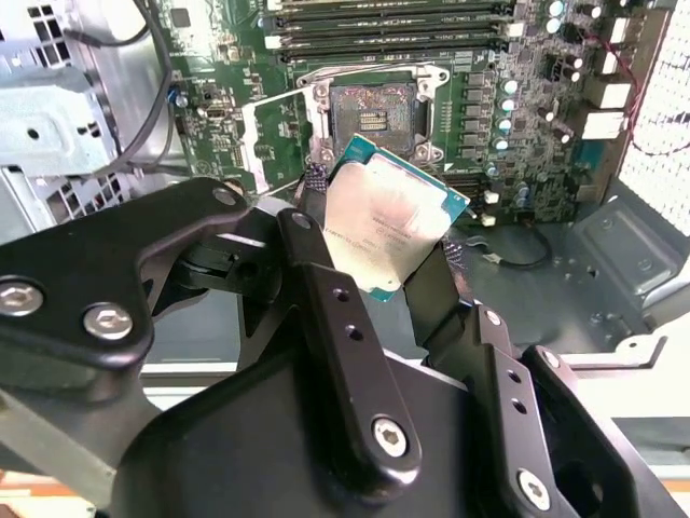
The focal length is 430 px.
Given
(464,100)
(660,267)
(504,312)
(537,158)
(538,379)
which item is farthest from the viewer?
(537,158)

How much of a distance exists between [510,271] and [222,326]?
0.666ft

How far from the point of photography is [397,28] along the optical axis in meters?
0.27

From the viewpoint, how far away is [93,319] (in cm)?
6.0

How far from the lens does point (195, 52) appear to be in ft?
0.93

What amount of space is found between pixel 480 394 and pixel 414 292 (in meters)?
0.06

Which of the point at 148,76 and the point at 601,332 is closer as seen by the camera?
the point at 601,332

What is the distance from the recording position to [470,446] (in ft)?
0.26

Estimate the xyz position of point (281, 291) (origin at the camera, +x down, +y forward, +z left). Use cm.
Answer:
(0.8, 9.6, 1.4)

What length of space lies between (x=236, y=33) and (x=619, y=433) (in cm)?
28.9

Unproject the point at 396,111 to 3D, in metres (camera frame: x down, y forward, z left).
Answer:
(-0.101, 0.299, -0.037)

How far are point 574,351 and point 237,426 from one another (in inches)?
9.19

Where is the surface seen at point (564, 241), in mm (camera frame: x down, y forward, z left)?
(-11, 310, -161)

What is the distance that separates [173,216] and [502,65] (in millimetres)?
267

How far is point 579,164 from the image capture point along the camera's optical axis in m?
0.32

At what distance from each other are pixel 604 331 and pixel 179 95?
310 millimetres

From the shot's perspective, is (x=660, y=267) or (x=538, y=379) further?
(x=660, y=267)

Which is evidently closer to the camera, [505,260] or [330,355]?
[330,355]

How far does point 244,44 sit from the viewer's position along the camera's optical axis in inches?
10.97

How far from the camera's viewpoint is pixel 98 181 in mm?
319

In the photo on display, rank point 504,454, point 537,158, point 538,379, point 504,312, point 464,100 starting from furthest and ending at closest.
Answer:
point 537,158, point 464,100, point 504,312, point 538,379, point 504,454

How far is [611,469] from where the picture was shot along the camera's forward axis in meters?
0.08

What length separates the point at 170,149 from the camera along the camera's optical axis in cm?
33.6
